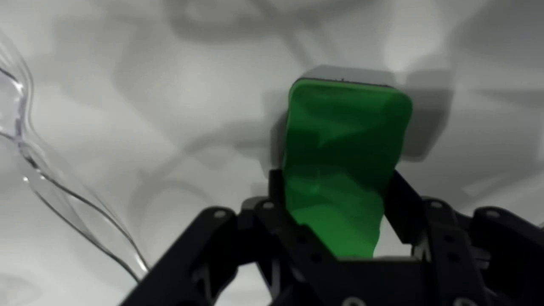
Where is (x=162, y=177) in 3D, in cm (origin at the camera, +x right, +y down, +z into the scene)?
(-6.7, 1.3, 18.6)

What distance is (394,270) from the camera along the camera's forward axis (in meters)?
0.092

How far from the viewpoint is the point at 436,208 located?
12.2cm

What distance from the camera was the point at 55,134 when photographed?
17.8cm

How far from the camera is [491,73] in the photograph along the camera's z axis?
15.3 cm

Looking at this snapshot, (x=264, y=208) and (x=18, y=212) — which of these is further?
(x=18, y=212)

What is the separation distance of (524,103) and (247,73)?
5.54 inches

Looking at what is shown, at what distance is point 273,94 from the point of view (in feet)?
0.534

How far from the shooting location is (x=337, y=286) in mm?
75

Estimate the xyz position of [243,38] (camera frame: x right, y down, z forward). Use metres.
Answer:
(-0.015, -0.057, 0.153)

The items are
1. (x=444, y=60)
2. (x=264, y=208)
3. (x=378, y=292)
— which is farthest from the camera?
(x=444, y=60)

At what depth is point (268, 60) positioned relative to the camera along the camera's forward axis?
0.156 meters

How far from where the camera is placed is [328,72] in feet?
0.514

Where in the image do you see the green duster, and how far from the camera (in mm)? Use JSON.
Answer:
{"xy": [344, 135], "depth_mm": 145}

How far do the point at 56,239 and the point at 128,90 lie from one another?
0.123 m

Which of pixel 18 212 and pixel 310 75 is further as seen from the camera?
pixel 18 212

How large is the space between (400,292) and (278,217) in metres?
0.047

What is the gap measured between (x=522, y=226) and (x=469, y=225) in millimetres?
16
